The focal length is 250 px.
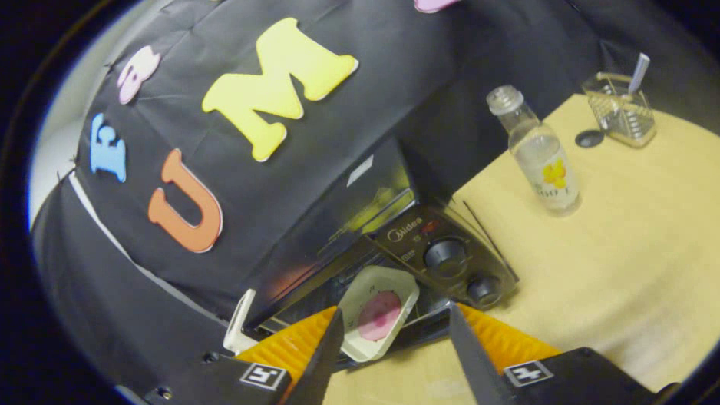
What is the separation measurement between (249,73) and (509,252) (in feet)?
2.242

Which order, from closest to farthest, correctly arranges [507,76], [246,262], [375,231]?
[375,231]
[507,76]
[246,262]

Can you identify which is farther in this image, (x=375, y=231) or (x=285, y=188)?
(x=285, y=188)

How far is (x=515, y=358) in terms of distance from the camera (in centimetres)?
6.4

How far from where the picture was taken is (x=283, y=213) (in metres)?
0.628

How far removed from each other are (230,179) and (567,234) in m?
0.717

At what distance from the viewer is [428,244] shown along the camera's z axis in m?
0.183

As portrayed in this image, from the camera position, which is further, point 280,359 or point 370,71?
point 370,71

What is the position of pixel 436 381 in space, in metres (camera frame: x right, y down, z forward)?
(0.085, 0.252, 0.213)

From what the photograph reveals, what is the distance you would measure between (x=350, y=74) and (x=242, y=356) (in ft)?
1.845

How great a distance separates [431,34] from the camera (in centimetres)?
40.4

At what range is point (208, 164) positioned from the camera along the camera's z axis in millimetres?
566

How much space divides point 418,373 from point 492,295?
0.573 feet

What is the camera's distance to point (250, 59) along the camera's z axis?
18.34 inches

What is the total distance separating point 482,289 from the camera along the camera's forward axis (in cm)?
19.4

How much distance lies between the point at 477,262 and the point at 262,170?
54.1 cm

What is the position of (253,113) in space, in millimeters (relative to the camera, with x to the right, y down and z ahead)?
(-261, -242, 511)

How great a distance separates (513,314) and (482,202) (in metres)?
0.257

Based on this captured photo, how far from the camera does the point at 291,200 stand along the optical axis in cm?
60.9

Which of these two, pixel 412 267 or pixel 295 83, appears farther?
pixel 295 83

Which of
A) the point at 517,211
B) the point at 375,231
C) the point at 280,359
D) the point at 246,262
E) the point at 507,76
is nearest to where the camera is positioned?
the point at 280,359

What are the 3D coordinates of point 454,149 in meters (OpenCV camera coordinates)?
(0.218, -0.143, 0.526)

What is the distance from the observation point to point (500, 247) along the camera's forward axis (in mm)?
303
